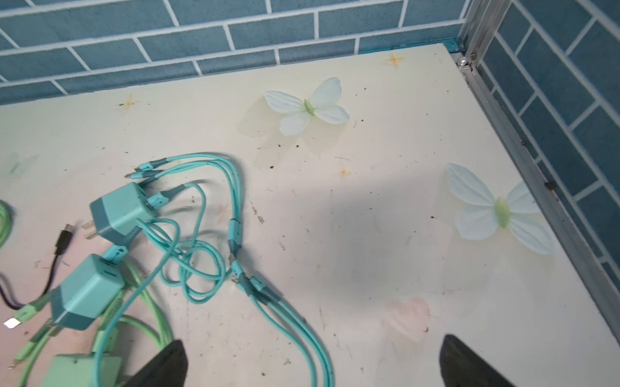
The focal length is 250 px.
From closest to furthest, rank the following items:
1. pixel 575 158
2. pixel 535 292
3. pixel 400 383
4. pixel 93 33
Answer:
pixel 400 383 → pixel 535 292 → pixel 575 158 → pixel 93 33

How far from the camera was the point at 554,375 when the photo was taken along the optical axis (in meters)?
0.187

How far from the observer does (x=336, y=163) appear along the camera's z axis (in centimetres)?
29.2

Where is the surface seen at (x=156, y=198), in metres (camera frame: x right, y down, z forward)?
(-0.158, 0.006, 0.261)

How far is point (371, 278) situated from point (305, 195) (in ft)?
0.338

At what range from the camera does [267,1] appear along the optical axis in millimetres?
342

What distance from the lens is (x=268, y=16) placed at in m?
0.356

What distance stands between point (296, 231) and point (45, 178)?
0.314 meters

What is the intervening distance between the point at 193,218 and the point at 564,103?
42.7 centimetres

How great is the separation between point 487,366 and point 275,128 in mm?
293

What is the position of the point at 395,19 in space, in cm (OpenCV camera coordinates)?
(12.3, -23.6, 38.0)

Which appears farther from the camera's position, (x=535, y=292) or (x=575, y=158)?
(x=575, y=158)

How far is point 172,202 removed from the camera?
279 millimetres

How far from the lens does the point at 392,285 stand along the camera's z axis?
8.84 inches

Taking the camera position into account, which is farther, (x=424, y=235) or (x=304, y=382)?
(x=424, y=235)

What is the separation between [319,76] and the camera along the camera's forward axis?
14.37 inches

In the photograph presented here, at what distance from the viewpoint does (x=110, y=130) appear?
1.110 feet

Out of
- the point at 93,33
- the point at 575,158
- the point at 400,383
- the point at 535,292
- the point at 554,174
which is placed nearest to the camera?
the point at 400,383

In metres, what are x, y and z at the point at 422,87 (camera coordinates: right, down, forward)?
(0.149, -0.130, 0.342)

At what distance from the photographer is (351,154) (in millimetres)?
297

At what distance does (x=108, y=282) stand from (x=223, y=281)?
95 mm

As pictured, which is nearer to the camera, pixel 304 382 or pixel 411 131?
pixel 304 382

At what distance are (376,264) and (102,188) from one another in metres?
0.315
